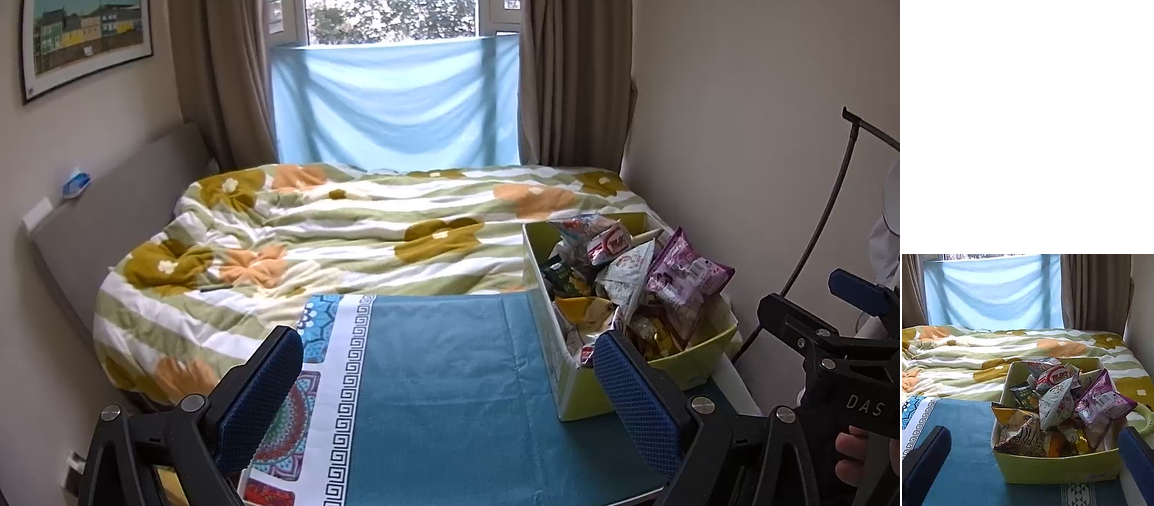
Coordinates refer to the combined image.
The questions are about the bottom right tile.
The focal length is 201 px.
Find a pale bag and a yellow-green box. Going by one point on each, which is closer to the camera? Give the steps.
Pale bag: at (1055, 407), depth ~ 36.0 cm
Yellow-green box: at (1059, 467), depth ~ 31.5 cm
Comparison: 31.5 < 36.0
Closer to the camera: yellow-green box
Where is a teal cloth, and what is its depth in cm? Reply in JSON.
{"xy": [974, 478], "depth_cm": 37.7}
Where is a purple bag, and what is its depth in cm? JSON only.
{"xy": [1101, 407], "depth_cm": 34.7}
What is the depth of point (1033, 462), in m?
0.31
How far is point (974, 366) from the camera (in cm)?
109.3
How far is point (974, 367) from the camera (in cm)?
109.0
